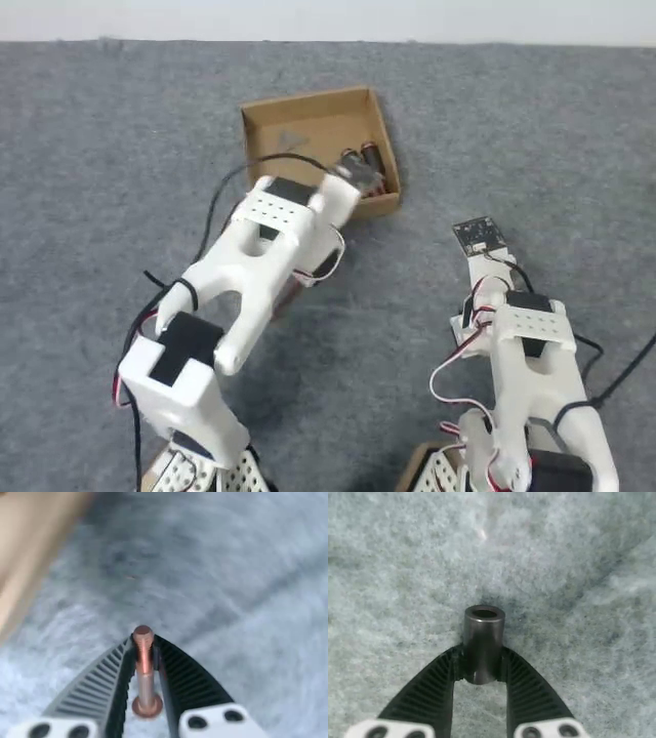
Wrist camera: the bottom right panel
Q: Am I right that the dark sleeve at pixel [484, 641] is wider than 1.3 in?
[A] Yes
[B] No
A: B
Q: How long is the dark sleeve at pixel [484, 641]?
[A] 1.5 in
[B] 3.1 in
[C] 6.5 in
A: A
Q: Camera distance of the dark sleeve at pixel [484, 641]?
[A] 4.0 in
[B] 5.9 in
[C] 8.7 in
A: A
